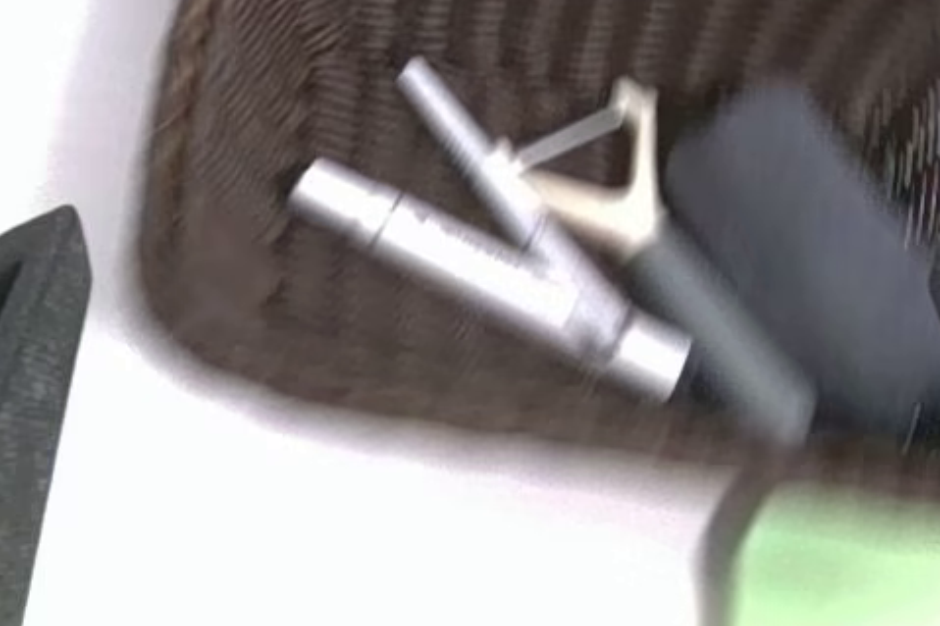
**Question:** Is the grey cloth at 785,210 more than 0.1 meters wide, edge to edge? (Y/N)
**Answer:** N.

